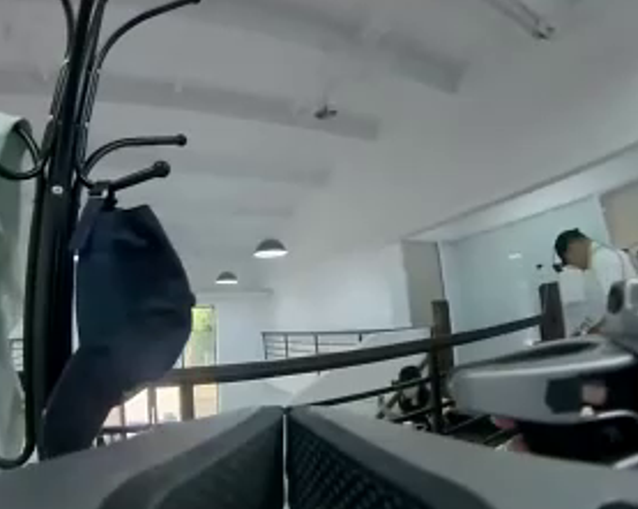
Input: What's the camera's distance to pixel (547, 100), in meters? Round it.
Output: Approximately 2.83 m.
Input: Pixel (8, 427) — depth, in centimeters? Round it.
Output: 30 cm, roughly.
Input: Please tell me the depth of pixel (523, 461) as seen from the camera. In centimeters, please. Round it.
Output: It's about 7 cm away.
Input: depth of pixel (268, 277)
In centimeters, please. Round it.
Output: About 584 cm from the camera.
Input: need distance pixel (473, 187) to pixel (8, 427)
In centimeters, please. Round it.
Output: My estimate is 411 cm.
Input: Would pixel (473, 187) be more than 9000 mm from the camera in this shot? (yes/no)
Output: No.
